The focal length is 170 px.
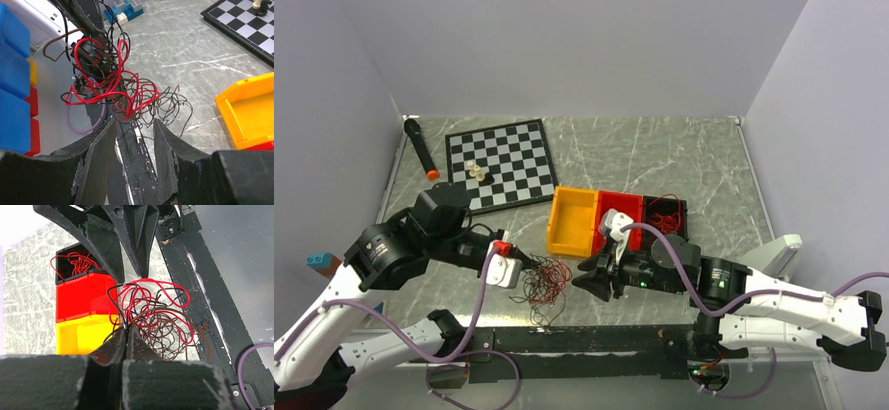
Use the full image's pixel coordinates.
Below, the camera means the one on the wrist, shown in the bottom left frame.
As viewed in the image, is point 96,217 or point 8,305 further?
point 8,305

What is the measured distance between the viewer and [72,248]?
533 millimetres

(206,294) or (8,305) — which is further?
(8,305)

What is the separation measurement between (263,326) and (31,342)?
726mm

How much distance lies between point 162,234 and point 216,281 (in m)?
0.208

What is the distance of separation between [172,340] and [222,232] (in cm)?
31.3

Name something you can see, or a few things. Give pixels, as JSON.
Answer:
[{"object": "cables", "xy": [156, 311]}]

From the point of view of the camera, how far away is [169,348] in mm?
431

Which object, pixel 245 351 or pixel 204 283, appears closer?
pixel 245 351

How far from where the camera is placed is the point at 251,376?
35.4cm

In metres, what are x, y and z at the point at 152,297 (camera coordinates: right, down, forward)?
(0.046, -0.033, 0.479)

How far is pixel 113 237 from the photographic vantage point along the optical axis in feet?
0.703

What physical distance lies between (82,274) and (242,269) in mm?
422

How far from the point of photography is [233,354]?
37.4 cm

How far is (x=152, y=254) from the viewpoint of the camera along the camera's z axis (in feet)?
1.654

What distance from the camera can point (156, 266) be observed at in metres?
0.492

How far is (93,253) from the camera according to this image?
19.6cm

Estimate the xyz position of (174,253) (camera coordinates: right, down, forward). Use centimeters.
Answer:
(10.7, -15.7, 47.8)
